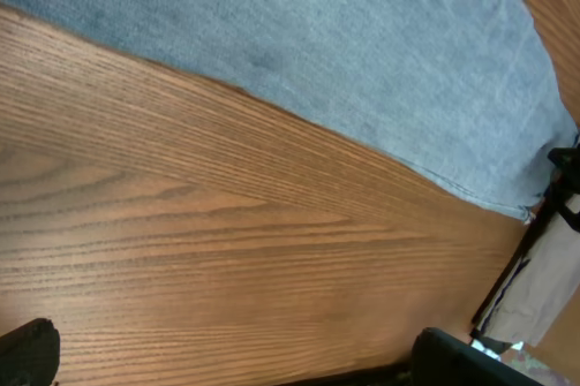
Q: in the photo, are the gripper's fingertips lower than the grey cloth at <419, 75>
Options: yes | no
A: yes
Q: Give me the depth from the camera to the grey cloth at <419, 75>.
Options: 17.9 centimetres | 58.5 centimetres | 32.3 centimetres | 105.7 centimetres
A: 32.3 centimetres
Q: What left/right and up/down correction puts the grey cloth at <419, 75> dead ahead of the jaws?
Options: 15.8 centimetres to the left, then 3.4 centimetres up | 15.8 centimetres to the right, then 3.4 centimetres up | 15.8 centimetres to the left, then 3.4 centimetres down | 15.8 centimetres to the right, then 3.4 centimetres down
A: 15.8 centimetres to the right, then 3.4 centimetres up
